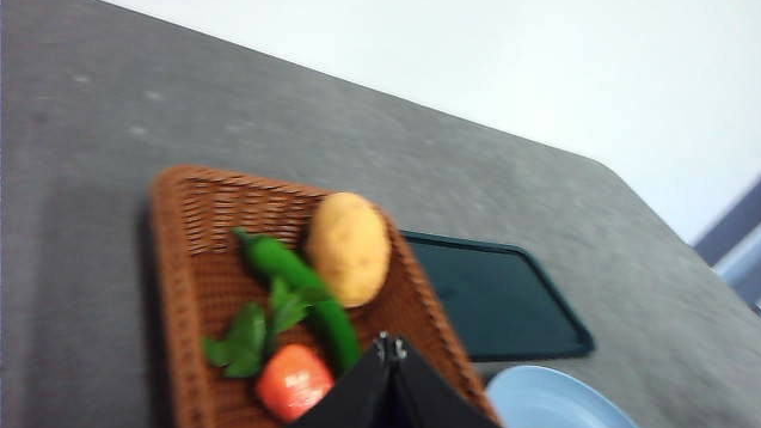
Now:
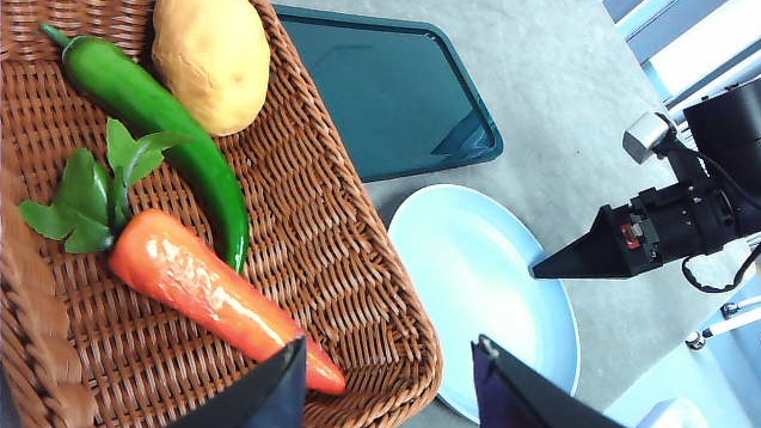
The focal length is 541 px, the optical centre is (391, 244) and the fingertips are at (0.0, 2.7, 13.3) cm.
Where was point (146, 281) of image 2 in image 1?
[281, 401]
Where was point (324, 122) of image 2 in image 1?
[428, 297]
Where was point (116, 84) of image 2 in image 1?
[277, 265]
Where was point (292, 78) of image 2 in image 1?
[404, 266]
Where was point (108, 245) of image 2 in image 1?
[256, 372]
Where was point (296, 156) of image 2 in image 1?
[405, 322]
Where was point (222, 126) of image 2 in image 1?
[350, 297]
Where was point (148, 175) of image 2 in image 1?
[293, 327]
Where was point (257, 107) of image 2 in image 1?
[377, 285]
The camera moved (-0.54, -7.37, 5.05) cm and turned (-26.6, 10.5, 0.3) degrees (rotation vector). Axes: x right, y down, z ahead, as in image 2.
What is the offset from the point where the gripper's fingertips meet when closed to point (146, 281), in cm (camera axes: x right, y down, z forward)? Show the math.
Same point in image 1: (281, 401)
Lens distortion: small
Corrected for the turn = (281, 401) rotated by (26.6, -10.5, -0.3) degrees = (175, 146)
Disparity in y = 146 - 281 = -135 px
Pixels from centre = 146 - 244 = -98 px
Depth = (focal length * move down - pixels from centre * move ahead) / disparity = (541 * (-7.37) - (-98) * 5.05) / (-135) = (-3987.17 - (-494.9)) / (-135) = -3492.27 / (-135) = 25.9 cm
Right of the camera = (x - centre x) * depth / focal length = (146 - 391) * 25.9 / 541 = -11.7 cm
Down from the camera = (y - centre y) * depth / focal length = (281 - 244) * 25.9 / 541 = 1.8 cm
Offset = (right, down, depth) - fingertips = (-11.7, 1.8, 25.9) - (0.0, 2.7, 13.3) = (-11.7, -0.9, 12.6) cm
Between the fingers? no
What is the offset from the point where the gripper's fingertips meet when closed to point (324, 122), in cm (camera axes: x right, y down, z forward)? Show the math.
Same point in image 1: (428, 297)
Lens distortion: small
Corrected for the turn = (428, 297) rotated by (26.6, -10.5, -0.3) degrees = (325, 35)
Disparity in y = 35 - 122 = -87 px
Pixels from centre = 35 - 244 = -209 px
Depth = (focal length * move down - pixels from centre * move ahead) / disparity = (541 * (-7.37) - (-209) * 5.05) / (-87) = (-3987.17 - (-1055.45)) / (-87) = -2931.72 / (-87) = 33.7 cm
Right of the camera = (x - centre x) * depth / focal length = (324 - 391) * 33.7 / 541 = -4.2 cm
Down from the camera = (y - centre y) * depth / focal length = (122 - 244) * 33.7 / 541 = -7.6 cm
Offset = (right, down, depth) - fingertips = (-4.2, -7.6, 33.7) - (0.0, 2.7, 13.3) = (-4.2, -10.3, 20.4) cm
Between the fingers? no
